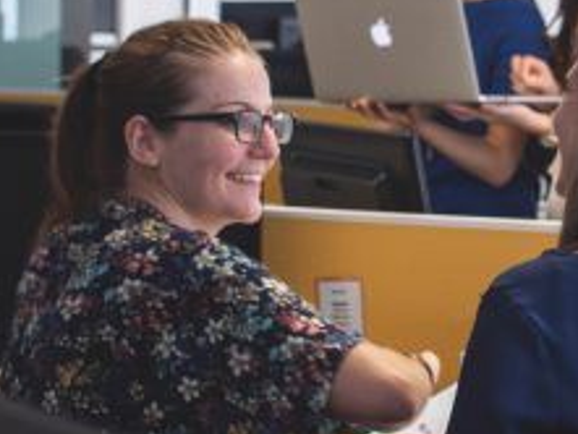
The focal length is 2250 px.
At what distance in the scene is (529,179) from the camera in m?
3.95

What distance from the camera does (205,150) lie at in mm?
2542

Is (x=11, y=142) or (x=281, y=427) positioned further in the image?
(x=11, y=142)

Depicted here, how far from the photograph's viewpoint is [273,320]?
227cm

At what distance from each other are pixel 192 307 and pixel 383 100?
184 centimetres

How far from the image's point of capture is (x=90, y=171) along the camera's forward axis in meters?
2.56

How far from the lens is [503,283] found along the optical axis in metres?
2.09

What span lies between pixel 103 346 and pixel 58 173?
0.32 m

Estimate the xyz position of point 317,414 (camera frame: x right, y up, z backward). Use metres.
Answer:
(0.03, -0.20, -2.26)

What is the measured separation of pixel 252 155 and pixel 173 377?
36 cm

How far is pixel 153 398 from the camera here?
2.33m

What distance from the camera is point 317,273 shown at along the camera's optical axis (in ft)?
10.4

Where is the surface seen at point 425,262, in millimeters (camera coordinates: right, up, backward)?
(185, -62, -3059)

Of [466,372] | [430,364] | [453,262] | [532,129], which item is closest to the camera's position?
[466,372]

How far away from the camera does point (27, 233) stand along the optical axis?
4.17 meters

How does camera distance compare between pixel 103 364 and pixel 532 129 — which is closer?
pixel 103 364

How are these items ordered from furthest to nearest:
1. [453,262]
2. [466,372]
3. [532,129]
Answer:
1. [532,129]
2. [453,262]
3. [466,372]

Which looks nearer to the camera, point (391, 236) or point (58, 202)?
point (58, 202)

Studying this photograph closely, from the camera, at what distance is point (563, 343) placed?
6.77 feet

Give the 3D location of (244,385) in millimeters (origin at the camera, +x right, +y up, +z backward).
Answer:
(-44, -170, -2284)

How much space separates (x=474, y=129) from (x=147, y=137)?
5.14ft

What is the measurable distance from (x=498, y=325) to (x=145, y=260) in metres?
0.44

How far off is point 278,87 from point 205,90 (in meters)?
4.51
